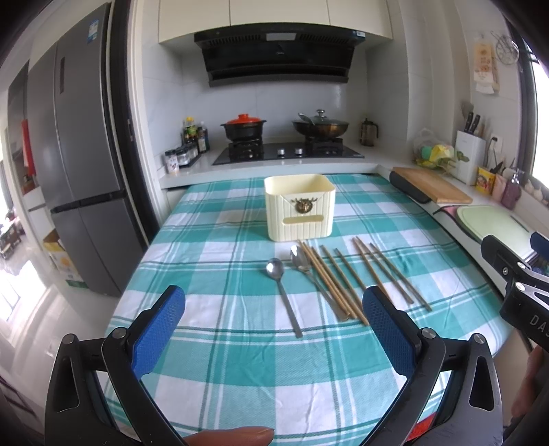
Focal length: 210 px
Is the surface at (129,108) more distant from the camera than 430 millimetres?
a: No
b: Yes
b

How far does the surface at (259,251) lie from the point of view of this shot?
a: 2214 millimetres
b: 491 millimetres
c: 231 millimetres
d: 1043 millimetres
b

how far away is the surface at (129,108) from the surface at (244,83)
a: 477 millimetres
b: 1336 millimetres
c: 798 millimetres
c

